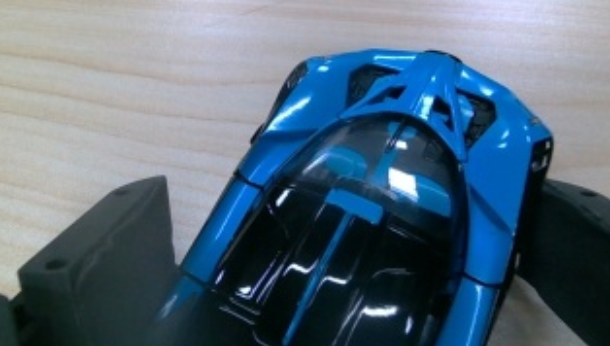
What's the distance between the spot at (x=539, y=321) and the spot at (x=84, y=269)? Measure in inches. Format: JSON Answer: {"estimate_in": 4}
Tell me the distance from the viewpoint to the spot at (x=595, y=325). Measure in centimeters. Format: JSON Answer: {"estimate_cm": 7}
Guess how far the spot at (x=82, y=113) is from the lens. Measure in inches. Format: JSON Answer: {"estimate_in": 6}
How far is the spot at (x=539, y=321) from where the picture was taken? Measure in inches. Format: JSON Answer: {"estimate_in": 4}
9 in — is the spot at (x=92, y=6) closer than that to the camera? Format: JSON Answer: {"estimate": true}
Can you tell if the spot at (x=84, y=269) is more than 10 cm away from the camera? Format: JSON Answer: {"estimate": false}
